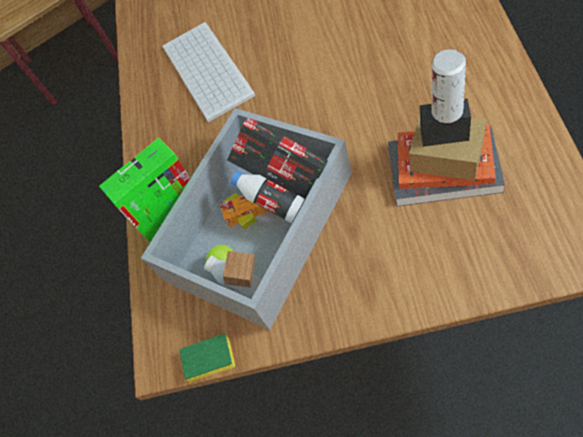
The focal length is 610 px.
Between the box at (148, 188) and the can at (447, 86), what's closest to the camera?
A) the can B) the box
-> A
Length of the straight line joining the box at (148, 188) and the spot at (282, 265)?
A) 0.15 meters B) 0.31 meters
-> B
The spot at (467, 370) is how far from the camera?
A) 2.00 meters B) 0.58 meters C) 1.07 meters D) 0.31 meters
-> A
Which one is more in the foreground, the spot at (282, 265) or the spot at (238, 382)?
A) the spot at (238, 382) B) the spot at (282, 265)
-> B
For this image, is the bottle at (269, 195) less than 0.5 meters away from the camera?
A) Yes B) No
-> B
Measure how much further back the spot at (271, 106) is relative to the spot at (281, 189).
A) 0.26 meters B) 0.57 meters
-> A
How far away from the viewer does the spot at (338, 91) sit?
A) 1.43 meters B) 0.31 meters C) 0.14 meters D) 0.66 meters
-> A
